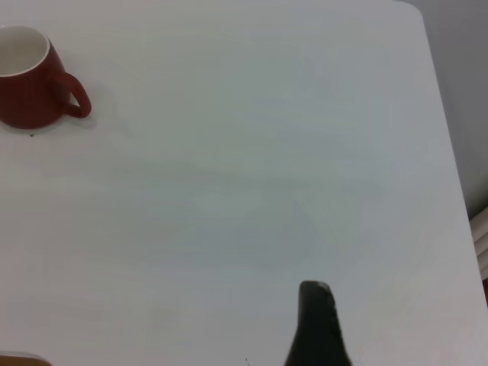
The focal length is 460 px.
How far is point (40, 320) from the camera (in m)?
0.449
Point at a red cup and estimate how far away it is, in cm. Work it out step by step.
Location: (36, 87)
Edge pixels: (45, 36), (45, 125)
Apparent span = 125 − 36 = 89 px
True span ≈ 10.2 cm
Depth = focal length × true span ÷ apparent span = 460 × 10.2 ÷ 89 = 52.7 cm
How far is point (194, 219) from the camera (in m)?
0.515
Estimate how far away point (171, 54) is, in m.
0.630
